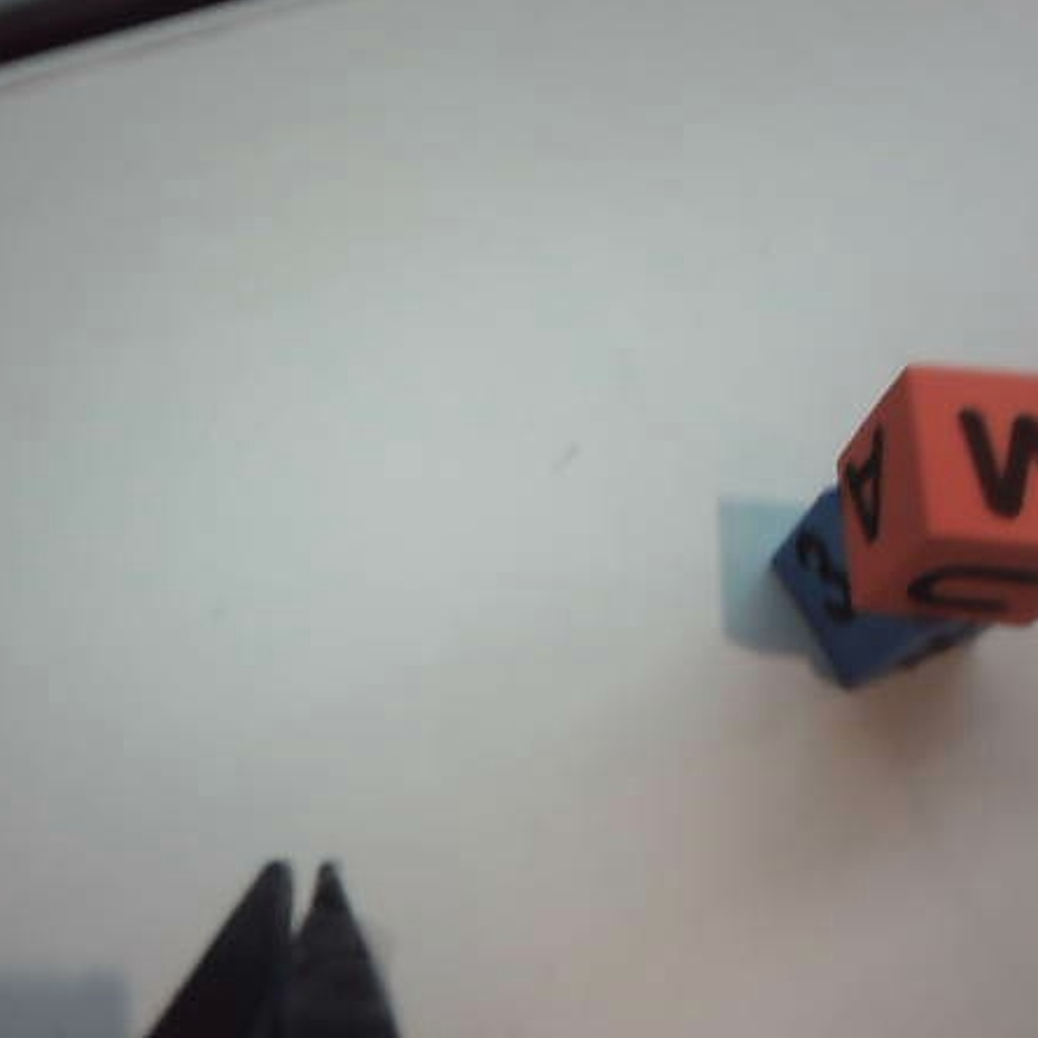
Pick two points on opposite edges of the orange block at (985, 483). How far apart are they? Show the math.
Actual span ≈ 6.8 cm
Edge pixels: (975, 618), (995, 372)
Apparent span = √((995 - 975)² + (618 - 372)²) = 247 px
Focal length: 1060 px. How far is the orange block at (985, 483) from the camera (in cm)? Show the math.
Distance from the camera = focal length · actual span / apparent span = 1060 · 6.8 / 247 = 29.2 cm
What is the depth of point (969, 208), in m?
0.440
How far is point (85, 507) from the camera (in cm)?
36.9
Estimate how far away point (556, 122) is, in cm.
45.8
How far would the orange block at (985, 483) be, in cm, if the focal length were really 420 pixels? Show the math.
Distance from the camera = focal length · actual span / apparent span = 420 · 6.8 / 247 = 11.6 cm
